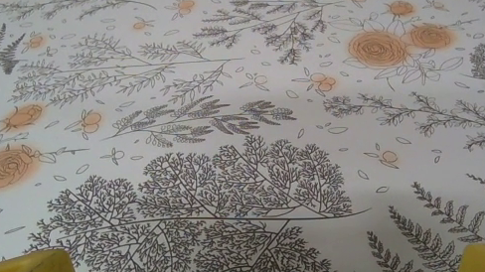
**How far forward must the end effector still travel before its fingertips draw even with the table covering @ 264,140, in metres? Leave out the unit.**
0.124

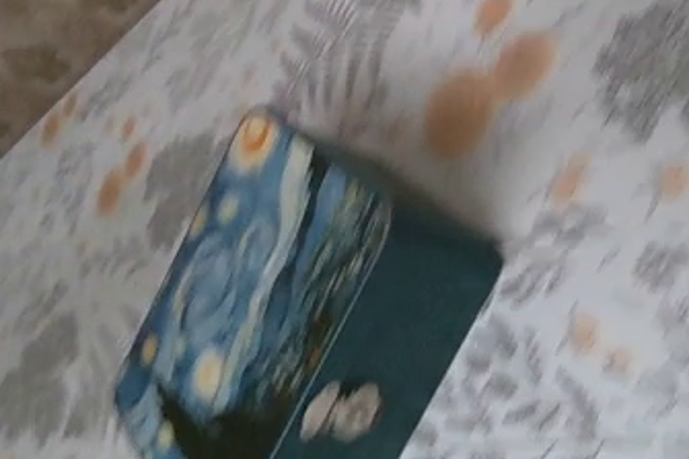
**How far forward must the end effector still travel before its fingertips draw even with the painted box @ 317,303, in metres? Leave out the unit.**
0.194

